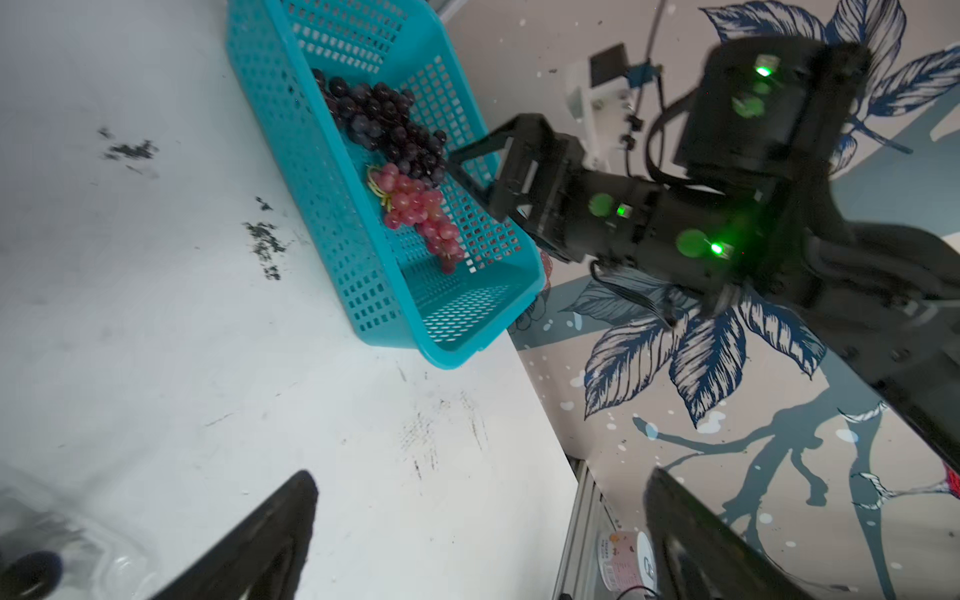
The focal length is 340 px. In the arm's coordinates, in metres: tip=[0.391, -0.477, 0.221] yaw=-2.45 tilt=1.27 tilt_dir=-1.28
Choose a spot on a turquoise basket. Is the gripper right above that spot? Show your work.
Turquoise basket: at (368, 40)
Spot straight below the gripper: (208, 515)
Gap right in the picture ≈ -0.036 m, ignoring height (the point only appears right of the landing spot because of the viewpoint)
Gap up in the picture ≈ 0.428 m
Picture right, in the arm's axes = (cos(yaw), sin(yaw)) = (cos(-2.45), sin(-2.45)) = (-0.770, -0.638)
Picture up, in the arm's axes = (-sin(yaw), cos(yaw)) = (0.638, -0.770)
Move = gap right × picture right + gap up × picture up = -0.036 × (-0.770, -0.638) + 0.428 × (0.638, -0.770) = (0.301, -0.307) m
Target = tip + move = (0.391, -0.477) + (0.301, -0.307) = (0.692, -0.784) m
Distance to move = √(0.301² + (-0.307)²) = 0.430 m
Lined up (within 0.02 m)? 0.430 ≥ 0.02, so no
